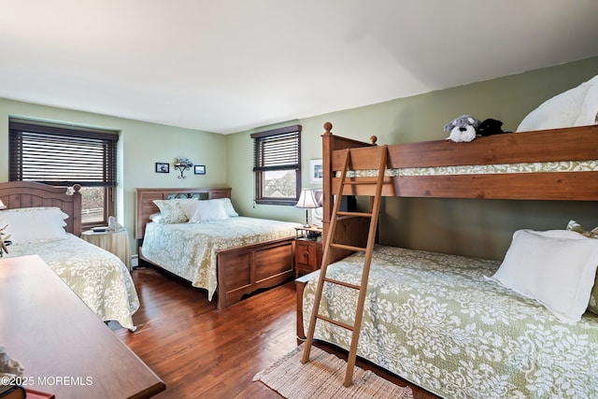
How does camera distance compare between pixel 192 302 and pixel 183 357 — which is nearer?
pixel 183 357

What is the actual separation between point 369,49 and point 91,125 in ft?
12.9

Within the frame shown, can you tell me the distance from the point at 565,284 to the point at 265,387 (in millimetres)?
1848

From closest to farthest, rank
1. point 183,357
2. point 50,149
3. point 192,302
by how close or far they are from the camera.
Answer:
point 183,357 < point 192,302 < point 50,149

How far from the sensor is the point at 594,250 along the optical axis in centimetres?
151

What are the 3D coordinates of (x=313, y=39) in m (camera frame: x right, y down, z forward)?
(0.10, -1.14, 2.03)

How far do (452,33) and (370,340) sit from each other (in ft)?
7.25

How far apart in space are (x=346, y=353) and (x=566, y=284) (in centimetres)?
146

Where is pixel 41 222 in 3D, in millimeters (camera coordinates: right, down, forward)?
(-2793, 253, 3068)

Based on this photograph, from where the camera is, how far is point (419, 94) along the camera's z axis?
319 cm

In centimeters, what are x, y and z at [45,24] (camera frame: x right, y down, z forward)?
(-166, -114, 185)

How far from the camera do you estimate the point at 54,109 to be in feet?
12.1

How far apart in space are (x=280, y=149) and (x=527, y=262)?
3.56 m

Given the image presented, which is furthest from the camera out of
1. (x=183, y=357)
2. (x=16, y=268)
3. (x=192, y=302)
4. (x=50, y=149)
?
(x=50, y=149)

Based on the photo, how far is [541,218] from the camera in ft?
8.32

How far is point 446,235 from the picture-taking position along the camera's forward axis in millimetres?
3039

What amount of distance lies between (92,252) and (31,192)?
175cm

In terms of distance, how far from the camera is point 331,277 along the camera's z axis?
2.19m

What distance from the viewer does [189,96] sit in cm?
327

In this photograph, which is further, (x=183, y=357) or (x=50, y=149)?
(x=50, y=149)

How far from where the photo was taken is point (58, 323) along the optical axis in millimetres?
913

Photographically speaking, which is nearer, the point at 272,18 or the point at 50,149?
the point at 272,18

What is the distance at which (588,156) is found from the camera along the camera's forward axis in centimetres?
151
